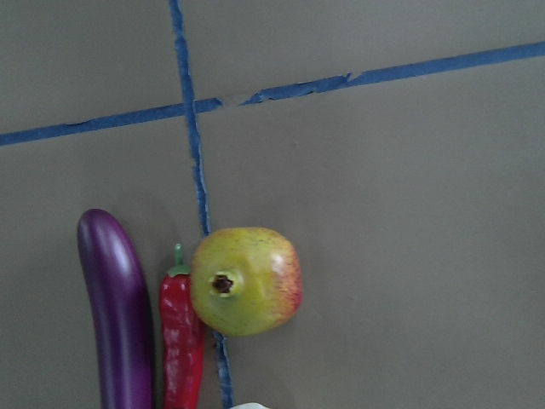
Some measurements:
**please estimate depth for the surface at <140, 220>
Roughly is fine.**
about 33 centimetres

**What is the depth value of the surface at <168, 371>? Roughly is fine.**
about 30 centimetres

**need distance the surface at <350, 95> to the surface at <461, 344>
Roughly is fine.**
about 21 centimetres

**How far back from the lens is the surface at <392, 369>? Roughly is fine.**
about 30 centimetres

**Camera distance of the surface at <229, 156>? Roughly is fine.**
about 32 centimetres

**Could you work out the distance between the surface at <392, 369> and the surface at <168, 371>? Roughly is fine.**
about 17 centimetres

